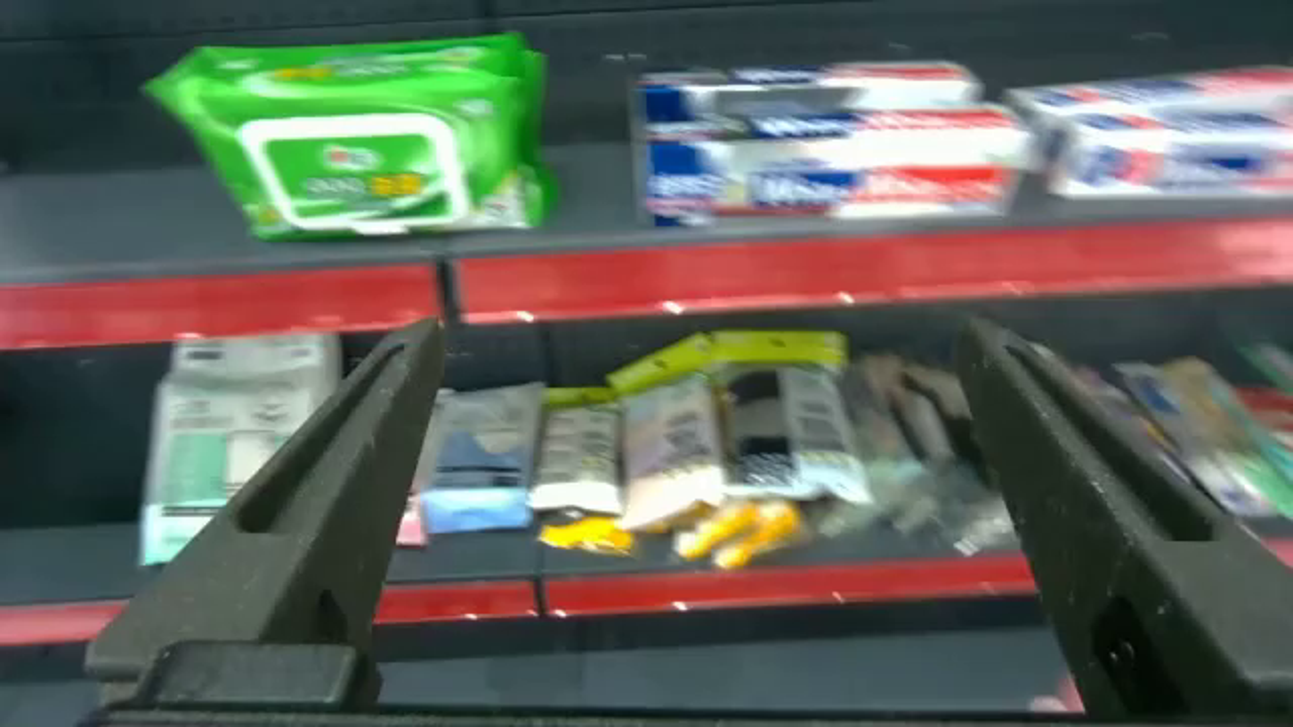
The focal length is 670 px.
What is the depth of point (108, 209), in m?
0.494
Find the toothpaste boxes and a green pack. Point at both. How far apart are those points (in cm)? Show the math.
Toothpaste boxes: pixel (829, 136), depth ≈ 38.5 cm
Green pack: pixel (346, 134), depth ≈ 36.9 cm
Difference across the image ≈ 27.2 cm
Depth difference = 38.5 - 36.9 = 1.6 cm
Straight-line distance = √(difference across the image² + depth difference²) = √(27.2² + 1.6²) = 27.2 cm
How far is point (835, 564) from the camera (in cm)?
67.9
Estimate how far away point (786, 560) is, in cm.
68.3
